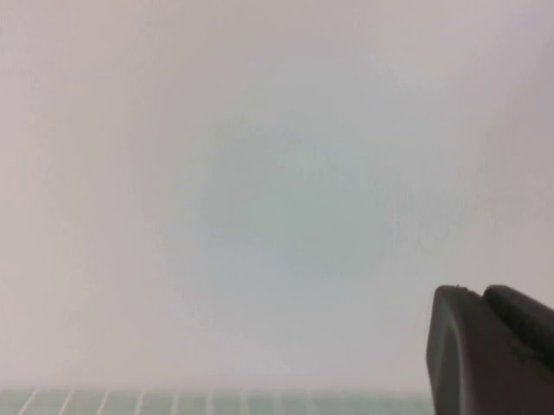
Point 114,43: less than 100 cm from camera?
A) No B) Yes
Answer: B
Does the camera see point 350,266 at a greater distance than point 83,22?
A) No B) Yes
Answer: B
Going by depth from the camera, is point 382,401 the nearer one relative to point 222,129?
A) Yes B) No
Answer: B
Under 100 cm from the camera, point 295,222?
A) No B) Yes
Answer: B
